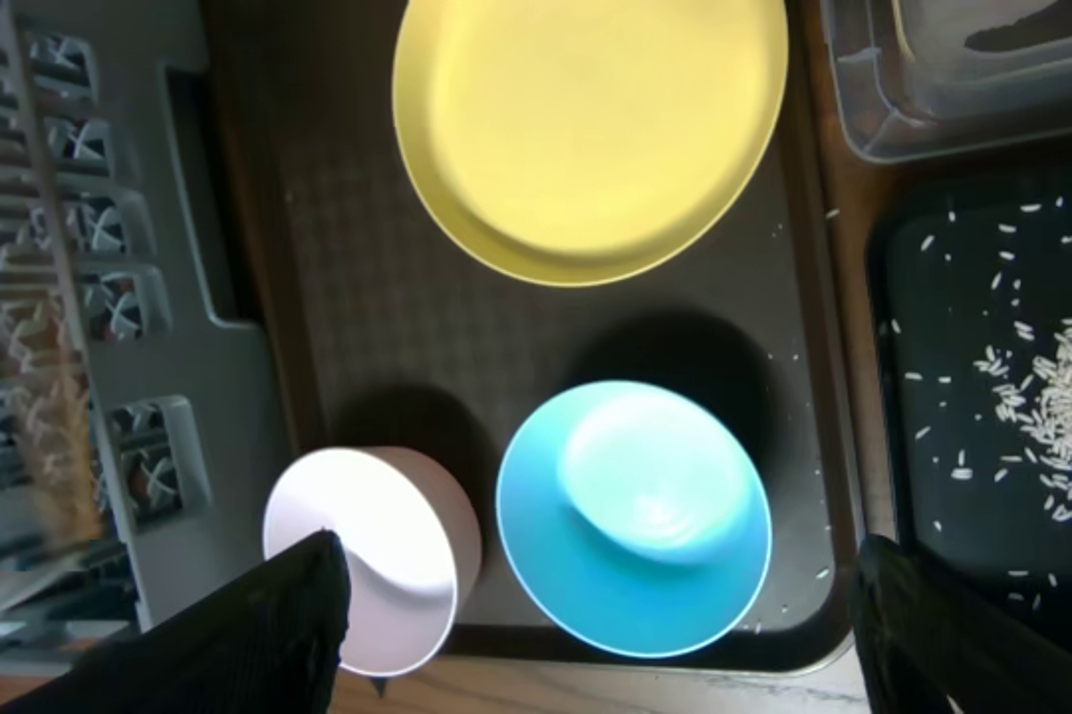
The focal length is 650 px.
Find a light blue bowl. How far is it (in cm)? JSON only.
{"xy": [630, 494], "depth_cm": 31.5}
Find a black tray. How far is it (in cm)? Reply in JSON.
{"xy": [449, 344], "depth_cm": 34.2}
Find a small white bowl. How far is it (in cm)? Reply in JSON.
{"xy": [380, 494], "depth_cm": 35.2}
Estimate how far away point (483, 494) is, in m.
0.346
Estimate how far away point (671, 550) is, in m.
0.311
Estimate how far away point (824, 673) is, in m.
0.297
